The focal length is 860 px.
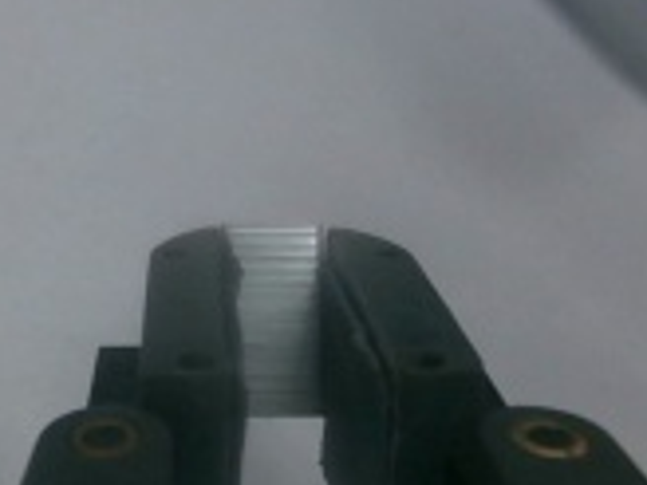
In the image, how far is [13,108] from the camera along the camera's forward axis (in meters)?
0.166

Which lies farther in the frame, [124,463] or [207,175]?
[207,175]

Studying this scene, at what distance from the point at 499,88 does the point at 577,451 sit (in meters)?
0.121

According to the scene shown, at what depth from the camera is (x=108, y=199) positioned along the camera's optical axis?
6.35 inches

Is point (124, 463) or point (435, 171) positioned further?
point (435, 171)

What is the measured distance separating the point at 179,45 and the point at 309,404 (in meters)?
0.105

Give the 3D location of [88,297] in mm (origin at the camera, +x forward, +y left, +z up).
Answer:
(154, 43, -10)

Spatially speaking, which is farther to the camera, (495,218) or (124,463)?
(495,218)

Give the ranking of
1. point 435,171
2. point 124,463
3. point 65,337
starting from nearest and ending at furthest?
point 124,463 < point 65,337 < point 435,171

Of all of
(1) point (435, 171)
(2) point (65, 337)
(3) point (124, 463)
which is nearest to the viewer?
(3) point (124, 463)

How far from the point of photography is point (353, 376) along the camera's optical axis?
8.2 centimetres

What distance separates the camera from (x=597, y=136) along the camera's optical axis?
0.587 ft

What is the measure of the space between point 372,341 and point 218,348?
0.047 ft

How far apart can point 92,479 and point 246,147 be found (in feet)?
0.370

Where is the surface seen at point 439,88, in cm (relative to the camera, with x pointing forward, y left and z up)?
(17.9, -2.3, 3.1)

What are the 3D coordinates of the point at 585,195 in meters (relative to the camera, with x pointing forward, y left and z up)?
(0.174, -0.049, 0.009)

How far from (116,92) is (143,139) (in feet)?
0.041

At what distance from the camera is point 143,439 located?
0.219ft

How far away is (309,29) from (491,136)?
1.69 inches

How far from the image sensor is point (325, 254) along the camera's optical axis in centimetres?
9.5

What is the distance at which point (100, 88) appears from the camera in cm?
17.0

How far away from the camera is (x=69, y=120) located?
16.7cm

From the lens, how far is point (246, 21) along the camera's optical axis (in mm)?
180
